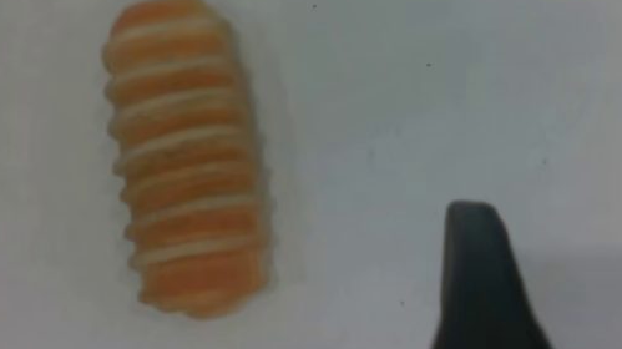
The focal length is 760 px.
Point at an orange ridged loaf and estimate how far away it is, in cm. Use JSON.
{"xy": [188, 156], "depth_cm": 32.2}
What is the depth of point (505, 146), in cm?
34.2
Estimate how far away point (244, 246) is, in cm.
31.4
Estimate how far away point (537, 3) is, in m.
0.362
